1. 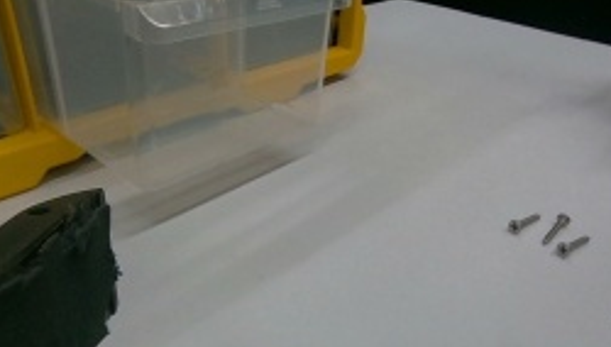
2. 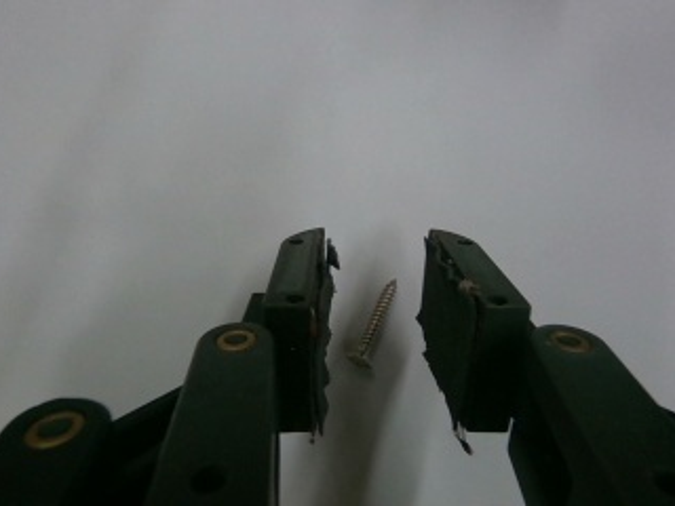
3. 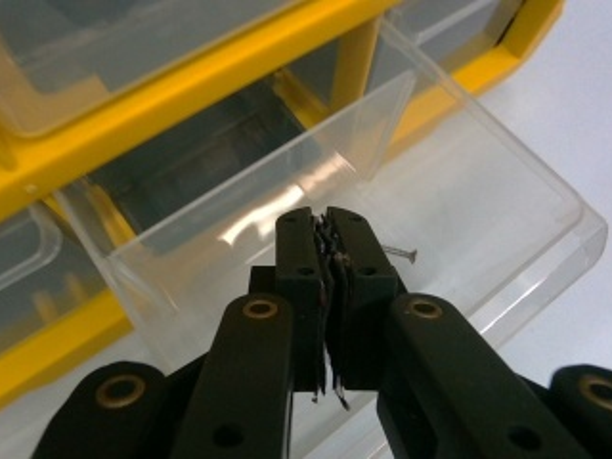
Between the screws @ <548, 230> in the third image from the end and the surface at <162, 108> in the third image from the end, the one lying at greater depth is the screws @ <548, 230> in the third image from the end.
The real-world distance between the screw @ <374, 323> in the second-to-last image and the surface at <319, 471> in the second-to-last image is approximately 3.9 cm.
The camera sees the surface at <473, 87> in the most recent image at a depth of 23.8 cm.
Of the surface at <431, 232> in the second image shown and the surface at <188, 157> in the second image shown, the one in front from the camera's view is the surface at <431, 232> in the second image shown.
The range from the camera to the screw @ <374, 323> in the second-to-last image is 12.2 cm.
